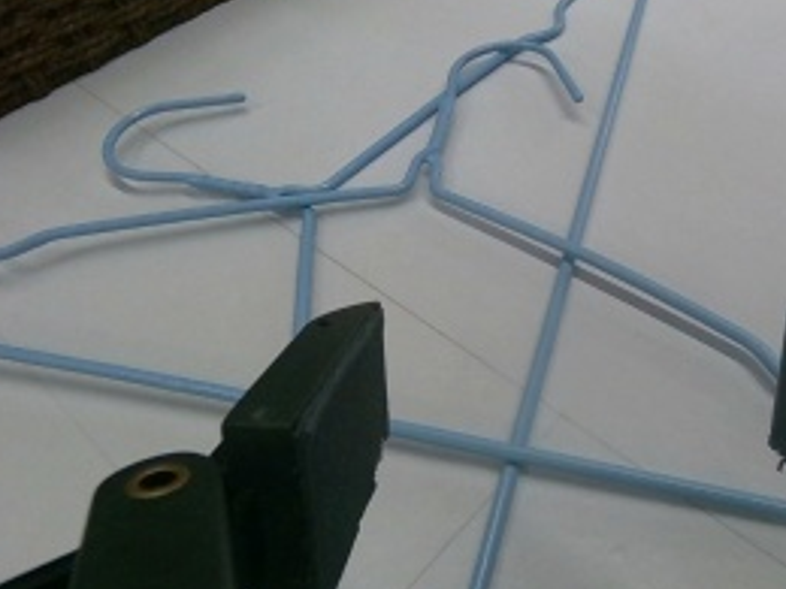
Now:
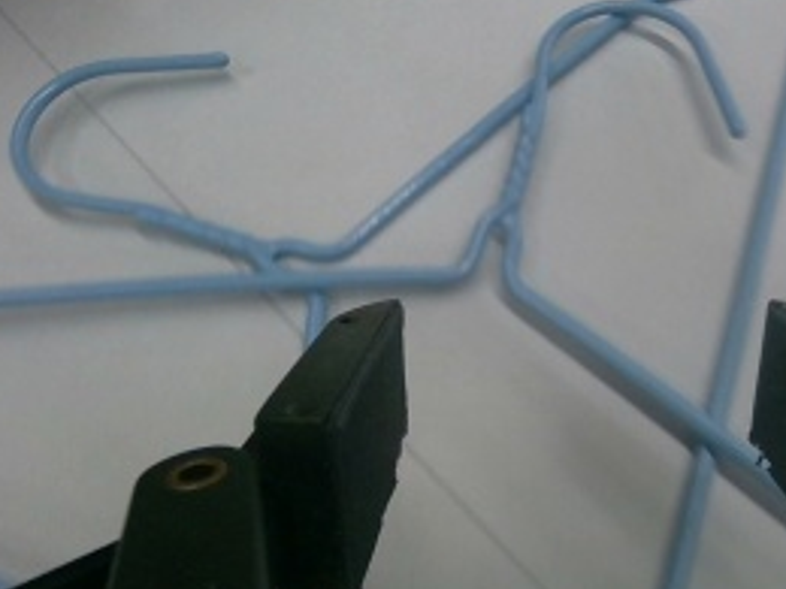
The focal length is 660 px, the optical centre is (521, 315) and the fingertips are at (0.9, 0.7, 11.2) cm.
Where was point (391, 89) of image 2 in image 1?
[353, 105]
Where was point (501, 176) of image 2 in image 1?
[427, 141]
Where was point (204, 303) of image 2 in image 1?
[232, 226]
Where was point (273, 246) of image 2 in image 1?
[279, 189]
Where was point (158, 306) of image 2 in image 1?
[202, 230]
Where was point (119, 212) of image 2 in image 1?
[175, 180]
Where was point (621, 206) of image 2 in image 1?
[507, 150]
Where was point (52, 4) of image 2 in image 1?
[123, 84]
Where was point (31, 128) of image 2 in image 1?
[115, 141]
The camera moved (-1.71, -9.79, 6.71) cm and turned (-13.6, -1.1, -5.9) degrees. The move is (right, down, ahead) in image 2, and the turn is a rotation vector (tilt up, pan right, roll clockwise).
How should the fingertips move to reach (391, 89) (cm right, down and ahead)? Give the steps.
Same point in image 1: (353, 105)
Lens distortion: small
With the camera's turn undone = (353, 105) rotated by (13.6, 1.1, 5.9) degrees = (381, -102)
Parallax in y = -102 − 89 = -191 px
Pixels from centre = -102 − 315 = -417 px
Depth = (focal length × move down − pixels from centre × move ahead) / parallax = (660 × (-9.79) − (-417) × 6.71) / (-191) = (-6461.4 − (-2798.07)) / (-191) = -3663.33 / (-191) = 19.2 cm
Right of the camera = (x − centre x) × depth / focal length = (391 − 521) × 19.2 / 660 = -3.8 cm
Down from the camera = (y − centre y) × depth / focal length = (89 − 315) × 19.2 / 660 = -6.6 cm
From the fingertips = (right, down, depth) − fingertips = (-3.8, -6.6, 19.2) − (0.9, 0.7, 11.2) = (-4.7, -7.3, 8.0) cm
If I closed now, would that point be between the fingertips? no
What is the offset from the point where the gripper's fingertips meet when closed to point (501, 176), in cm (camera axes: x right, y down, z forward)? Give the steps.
Same point in image 1: (427, 141)
Lens distortion: small
With the camera's turn undone = (427, 141) rotated by (13.6, 1.1, 5.9) degrees = (460, -50)
Parallax in y = -50 − 176 = -226 px
Pixels from centre = -50 − 315 = -365 px
Depth = (focal length × move down − pixels from centre × move ahead) / parallax = (660 × (-9.79) − (-365) × 6.71) / (-226) = (-6461.4 − (-2449.15)) / (-226) = -4012.25 / (-226) = 17.8 cm
Right of the camera = (x − centre x) × depth / focal length = (501 − 521) × 17.8 / 660 = -0.5 cm
Down from the camera = (y − centre y) × depth / focal length = (176 − 315) × 17.8 / 660 = -3.7 cm
From the fingertips = (right, down, depth) − fingertips = (-0.5, -3.7, 17.8) − (0.9, 0.7, 11.2) = (-1.4, -4.4, 6.6) cm
If I closed now, would that point be between the fingertips? no
